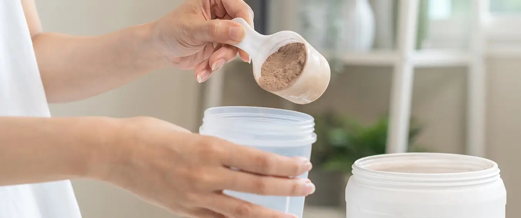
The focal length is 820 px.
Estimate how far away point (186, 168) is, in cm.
54.7
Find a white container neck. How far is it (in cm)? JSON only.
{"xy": [425, 170], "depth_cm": 67.3}
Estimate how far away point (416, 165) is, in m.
0.67
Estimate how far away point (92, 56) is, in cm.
83.2
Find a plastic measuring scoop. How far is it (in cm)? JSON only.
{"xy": [309, 72], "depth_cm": 64.5}
